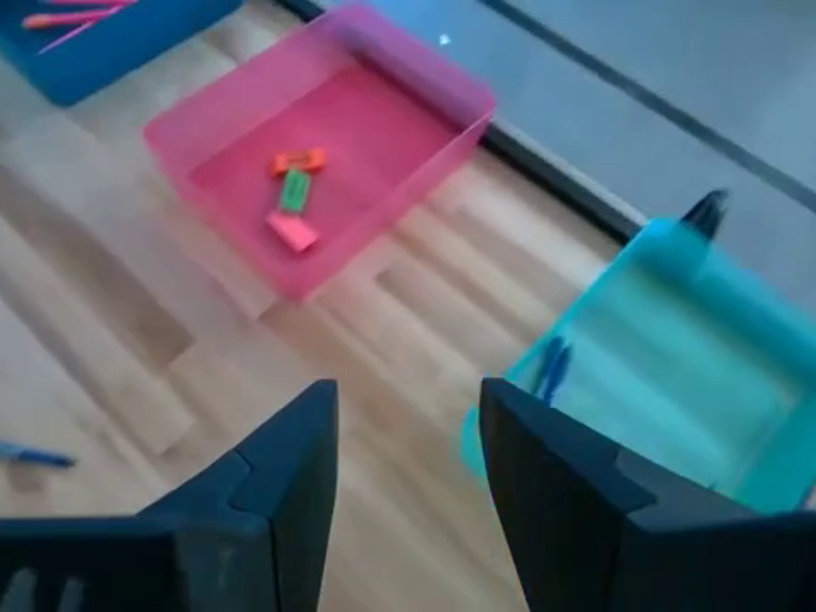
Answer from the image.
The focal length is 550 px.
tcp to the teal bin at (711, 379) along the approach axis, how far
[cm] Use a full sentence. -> Counting only the direction the gripper points, the teal bin at (711, 379) is ahead of the jaw tips by 30.7 cm.
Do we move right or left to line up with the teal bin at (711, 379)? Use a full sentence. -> The teal bin at (711, 379) lies to the gripper's right.
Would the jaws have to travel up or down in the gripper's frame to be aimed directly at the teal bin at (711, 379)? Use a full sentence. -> In the gripper's frame, pointing straight at the teal bin at (711, 379) requires the gripper to move down.
